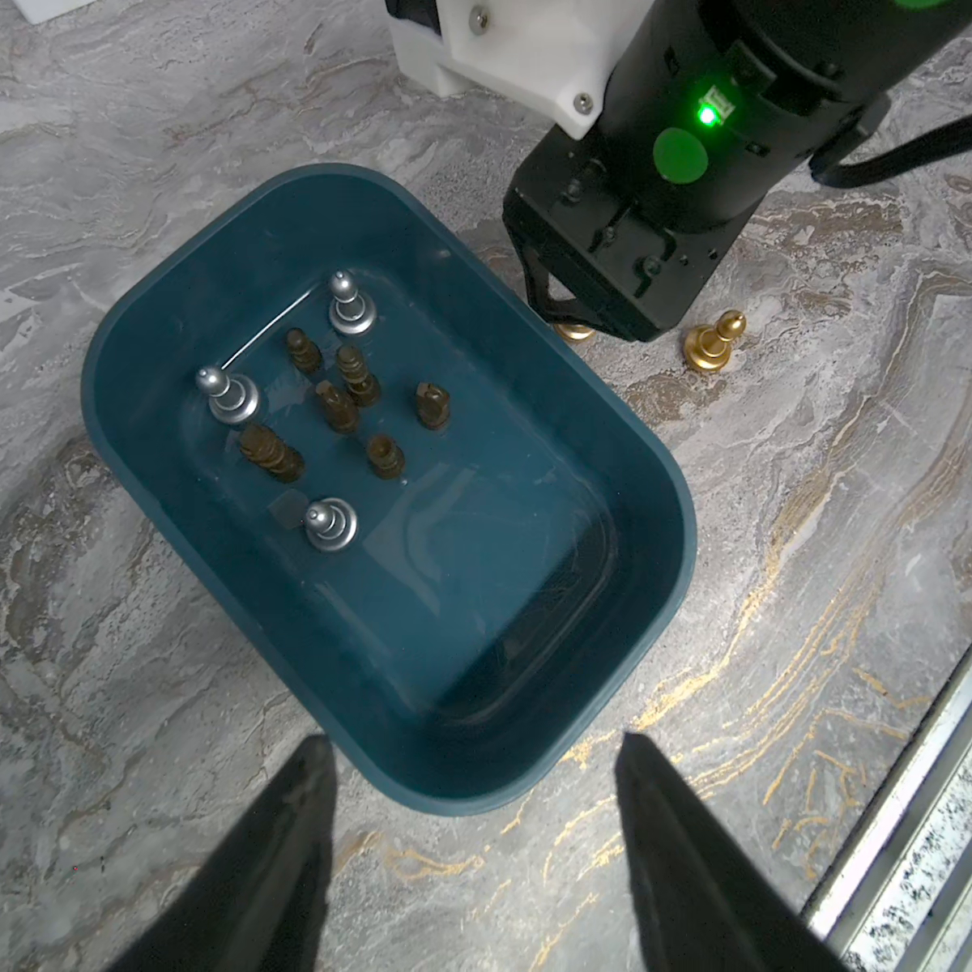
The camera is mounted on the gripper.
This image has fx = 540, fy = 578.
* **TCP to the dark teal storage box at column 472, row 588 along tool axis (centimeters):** 15
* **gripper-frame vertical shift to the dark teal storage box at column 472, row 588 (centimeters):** 8 down
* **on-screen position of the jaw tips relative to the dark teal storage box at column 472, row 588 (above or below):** below
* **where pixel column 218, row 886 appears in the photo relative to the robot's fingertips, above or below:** below
